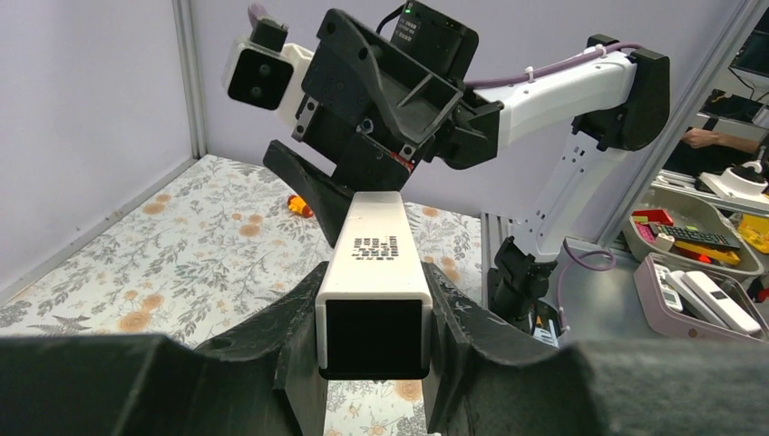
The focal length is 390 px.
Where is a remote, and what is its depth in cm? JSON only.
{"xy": [376, 263], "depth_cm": 11.3}
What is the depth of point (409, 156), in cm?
28.2
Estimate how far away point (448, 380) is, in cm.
8.5
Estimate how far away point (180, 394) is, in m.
0.038
